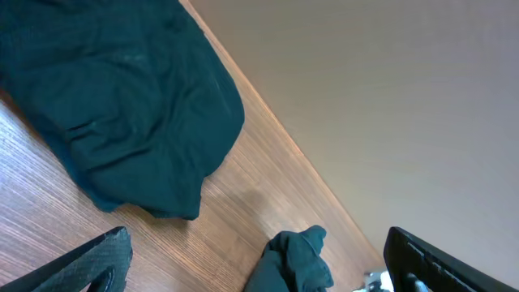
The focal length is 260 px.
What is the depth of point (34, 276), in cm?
6.0
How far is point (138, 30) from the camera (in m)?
0.320
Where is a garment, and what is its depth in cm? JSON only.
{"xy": [116, 80], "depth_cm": 29.6}
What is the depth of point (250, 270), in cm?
49.9
